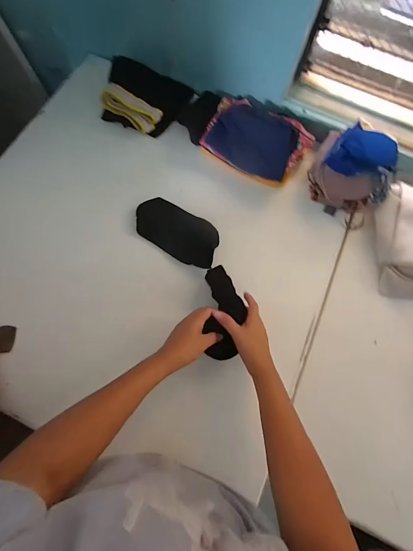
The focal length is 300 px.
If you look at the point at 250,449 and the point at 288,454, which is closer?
the point at 288,454

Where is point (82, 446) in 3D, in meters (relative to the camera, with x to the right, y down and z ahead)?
(-0.137, 0.185, 0.367)

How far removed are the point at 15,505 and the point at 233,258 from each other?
0.469 m

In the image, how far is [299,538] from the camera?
13.46 inches

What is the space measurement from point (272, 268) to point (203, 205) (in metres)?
0.207

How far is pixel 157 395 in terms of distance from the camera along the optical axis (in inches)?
23.63

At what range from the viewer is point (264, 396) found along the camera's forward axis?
0.449m

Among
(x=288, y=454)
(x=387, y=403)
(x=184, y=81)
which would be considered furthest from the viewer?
(x=184, y=81)

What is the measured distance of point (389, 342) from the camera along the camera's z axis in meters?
0.634

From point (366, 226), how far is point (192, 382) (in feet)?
1.609

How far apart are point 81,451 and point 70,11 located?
847 mm

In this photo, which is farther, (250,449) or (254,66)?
(254,66)

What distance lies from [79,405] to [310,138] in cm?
66.0

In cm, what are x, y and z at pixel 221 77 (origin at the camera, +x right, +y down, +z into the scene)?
(4.1, -51.8, 70.0)

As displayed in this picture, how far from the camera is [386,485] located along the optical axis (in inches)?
24.74

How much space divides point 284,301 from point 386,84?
577 mm

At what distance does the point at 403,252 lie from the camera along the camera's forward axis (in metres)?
0.612

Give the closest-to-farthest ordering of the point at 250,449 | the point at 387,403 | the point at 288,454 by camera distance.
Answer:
1. the point at 288,454
2. the point at 250,449
3. the point at 387,403

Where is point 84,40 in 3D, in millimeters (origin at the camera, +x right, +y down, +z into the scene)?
(-293, -573, 649)

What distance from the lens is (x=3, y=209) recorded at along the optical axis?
0.610 metres

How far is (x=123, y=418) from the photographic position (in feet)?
1.353

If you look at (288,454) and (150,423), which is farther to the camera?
(150,423)

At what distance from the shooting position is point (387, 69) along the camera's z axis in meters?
0.610
